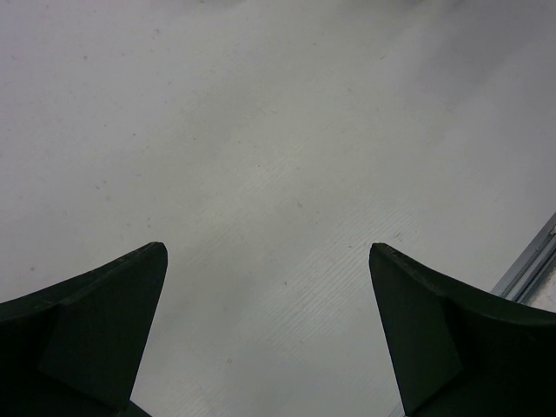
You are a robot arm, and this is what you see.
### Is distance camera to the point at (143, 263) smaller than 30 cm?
yes

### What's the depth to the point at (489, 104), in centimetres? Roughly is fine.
41 cm

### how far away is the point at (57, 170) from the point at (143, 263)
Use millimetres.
241 mm

